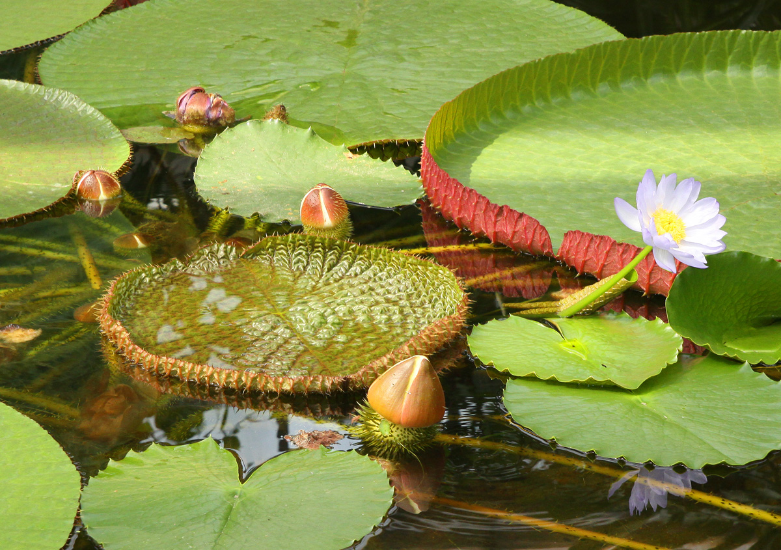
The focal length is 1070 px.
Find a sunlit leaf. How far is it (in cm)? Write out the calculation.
Pixel: (292, 172)
Opposite edges: (198, 164), (418, 183)
Span in the image = √((418 - 198)² + (183 - 164)²) = 221 px
Physical span ≈ 34.4 cm
Distance from the camera = focal length · physical span / span in the image = 1070 · 34.4 / 221 = 166.6 cm
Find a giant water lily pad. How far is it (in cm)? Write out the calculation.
Pixel: (285, 312)
Opposite edges: (101, 322), (463, 306)
Span in the image = √((463 - 101)² + (322 - 306)²) = 362 px
Physical span ≈ 46.0 cm
Distance from the camera = focal length · physical span / span in the image = 1070 · 46.0 / 362 = 136.0 cm
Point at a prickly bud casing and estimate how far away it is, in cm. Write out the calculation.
Pixel: (409, 394)
Opposite edges: (368, 388), (444, 398)
Span in the image = √((444 - 368)² + (398 - 388)²) = 77 px
Physical span ≈ 8.2 cm
Distance from the camera = focal length · physical span / span in the image = 1070 · 8.2 / 77 = 113.9 cm
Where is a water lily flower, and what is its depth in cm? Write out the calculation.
Pixel: (674, 221)
Opposite edges: (616, 198), (720, 252)
Span in the image = √((720 - 616)² + (252 - 198)²) = 117 px
Physical span ≈ 14.0 cm
Distance from the camera = focal length · physical span / span in the image = 1070 · 14.0 / 117 = 128.0 cm
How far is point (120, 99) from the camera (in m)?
1.944
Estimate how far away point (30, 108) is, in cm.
181.5
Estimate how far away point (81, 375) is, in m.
1.294
